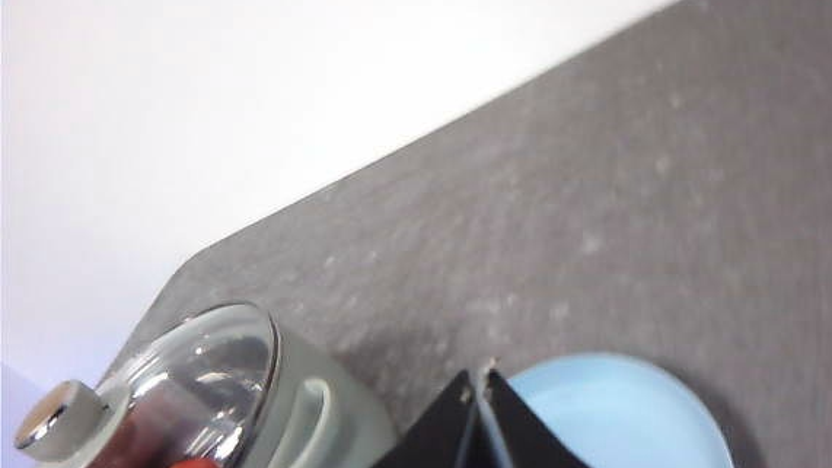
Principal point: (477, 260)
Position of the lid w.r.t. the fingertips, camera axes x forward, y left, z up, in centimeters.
(35.9, 23.0, -9.2)
